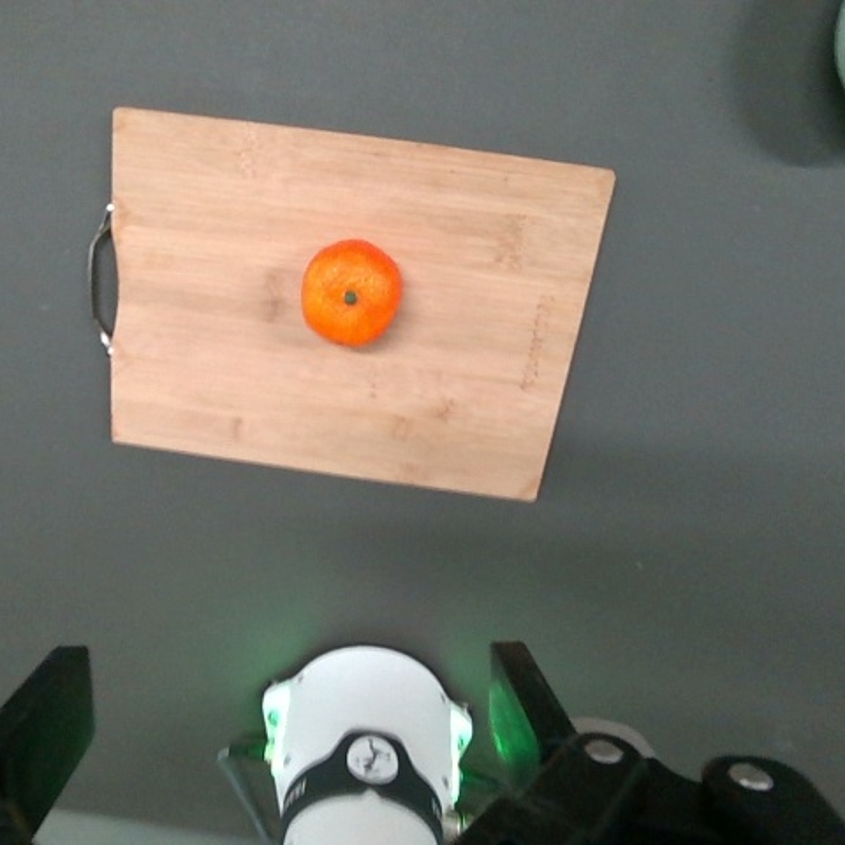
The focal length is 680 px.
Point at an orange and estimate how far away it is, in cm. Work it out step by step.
Pixel: (352, 282)
Edges: (327, 339), (374, 244)
Span in pixels = sqrt((374 - 327)**2 + (339 - 244)**2) = 106 px
True span ~ 6.7 cm
Distance = focal length * true span / span in pixels = 680 * 6.7 / 106 = 43.0 cm
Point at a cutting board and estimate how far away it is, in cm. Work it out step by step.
Pixel: (227, 203)
Edges: (118, 273), (574, 336)
Span in pixels = sqrt((574 - 118)**2 + (336 - 273)**2) = 460 px
True span ~ 32.3 cm
Distance = focal length * true span / span in pixels = 680 * 32.3 / 460 = 47.7 cm
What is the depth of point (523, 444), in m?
0.505
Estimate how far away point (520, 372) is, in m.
0.485
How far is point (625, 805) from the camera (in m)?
0.093
